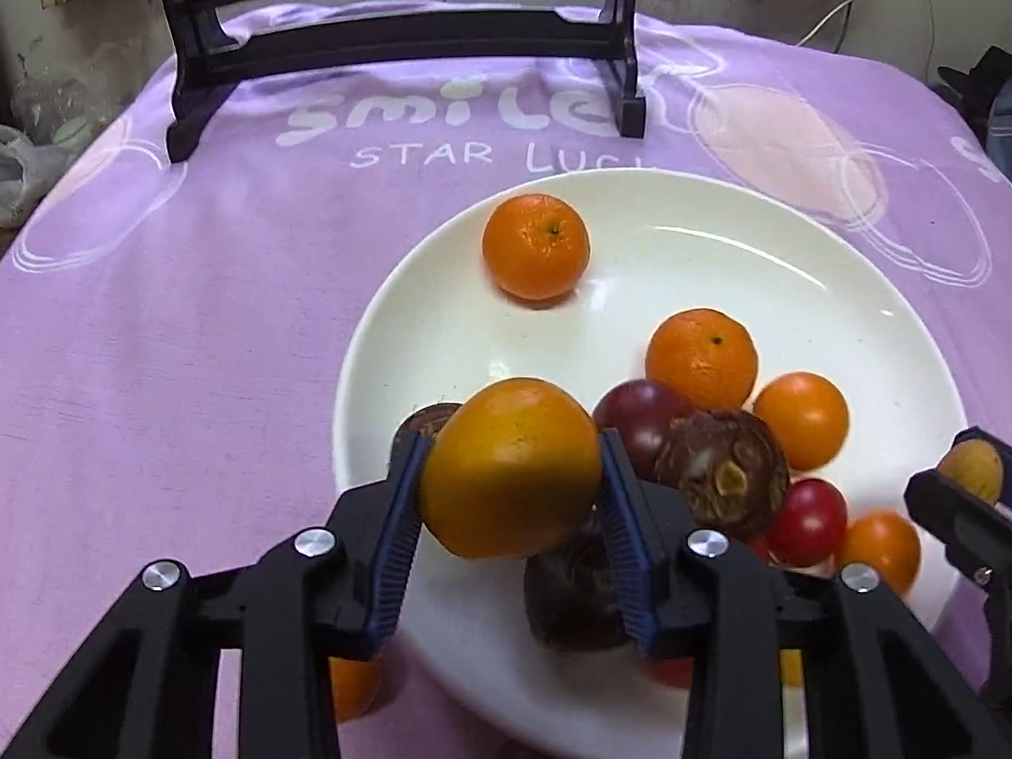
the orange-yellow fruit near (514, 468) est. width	0.04 m.
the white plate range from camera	0.25 m.
